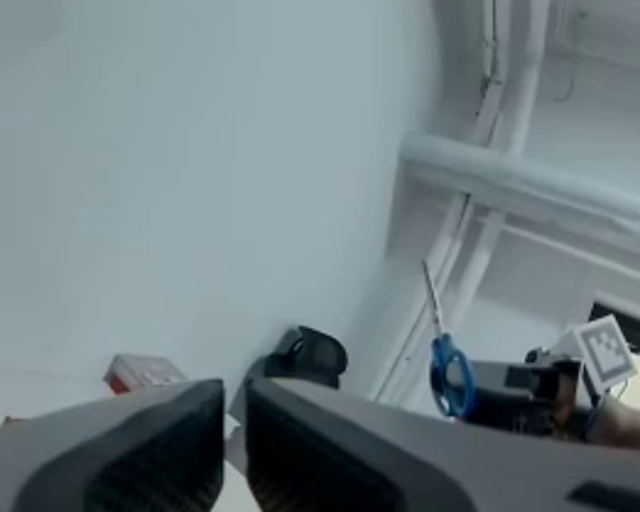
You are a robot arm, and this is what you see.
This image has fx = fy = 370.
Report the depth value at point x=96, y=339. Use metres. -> 0.671 m.
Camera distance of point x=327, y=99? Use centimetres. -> Approximately 107.3 cm.
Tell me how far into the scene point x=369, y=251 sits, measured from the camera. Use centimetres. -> It's roughly 187.3 cm from the lens.
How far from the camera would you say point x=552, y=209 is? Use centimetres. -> Point x=552, y=209 sits about 163.1 cm away.
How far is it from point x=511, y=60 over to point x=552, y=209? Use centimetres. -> Somewhere around 90.3 cm.
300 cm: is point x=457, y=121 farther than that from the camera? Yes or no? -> No
